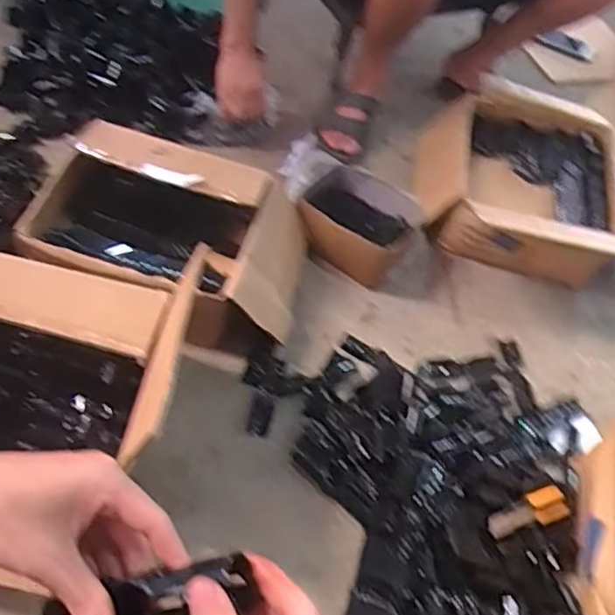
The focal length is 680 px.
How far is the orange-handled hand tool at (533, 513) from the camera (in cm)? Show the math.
Edge pixels: (487, 527), (565, 499)
Real size across the line of sight ≈ 10.9 cm
Apparent size = √((565 − 487)² + (527 − 499)²) = 83 px
Depth = focal length × real size ÷ apparent size = 680 × 10.9 ÷ 83 = 89.3 cm
